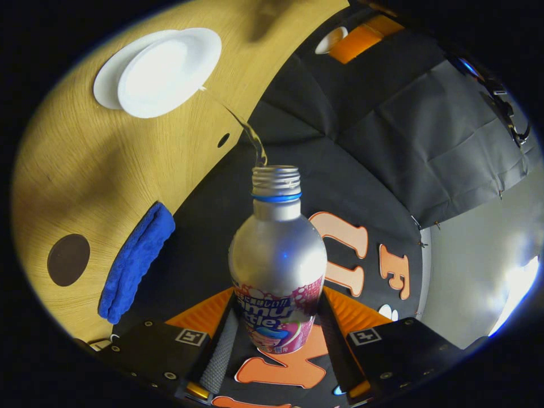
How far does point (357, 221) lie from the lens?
2.354 ft

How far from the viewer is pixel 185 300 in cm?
38.8

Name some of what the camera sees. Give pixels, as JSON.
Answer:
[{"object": "silver water bottle", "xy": [278, 255]}, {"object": "coaster", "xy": [68, 259]}, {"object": "teacup", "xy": [168, 71]}]

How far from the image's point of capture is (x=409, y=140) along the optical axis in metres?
0.64

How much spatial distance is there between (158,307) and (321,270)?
51.2 centimetres

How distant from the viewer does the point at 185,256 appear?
1.448 ft

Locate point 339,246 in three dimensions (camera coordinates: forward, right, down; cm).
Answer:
(61.4, 24.7, 17.4)

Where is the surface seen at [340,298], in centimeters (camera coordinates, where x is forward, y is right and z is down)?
(10.6, 4.9, 7.7)

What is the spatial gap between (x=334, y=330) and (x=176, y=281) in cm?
47.2

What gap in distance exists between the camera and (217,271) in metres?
0.45

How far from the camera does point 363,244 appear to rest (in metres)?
0.66

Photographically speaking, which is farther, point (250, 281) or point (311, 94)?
point (311, 94)

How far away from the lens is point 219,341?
0.06 m

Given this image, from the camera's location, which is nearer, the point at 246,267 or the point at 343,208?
the point at 246,267

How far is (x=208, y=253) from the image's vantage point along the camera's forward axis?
1.499ft

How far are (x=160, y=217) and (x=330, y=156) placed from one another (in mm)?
703

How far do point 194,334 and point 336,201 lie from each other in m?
0.72

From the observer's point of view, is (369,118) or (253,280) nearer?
(253,280)
